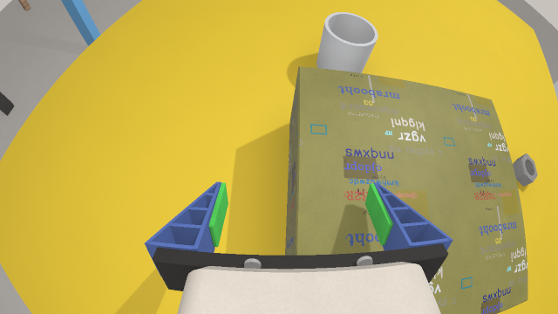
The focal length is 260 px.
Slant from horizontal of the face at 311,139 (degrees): 0°
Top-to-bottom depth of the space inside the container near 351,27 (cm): 5.0 centimeters
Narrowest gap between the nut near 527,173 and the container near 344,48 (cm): 21.9 centimeters
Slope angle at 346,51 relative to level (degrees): 89°
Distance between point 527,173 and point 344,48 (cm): 25.7 centimeters
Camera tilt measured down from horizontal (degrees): 66°
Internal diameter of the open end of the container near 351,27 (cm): 4.4 centimeters
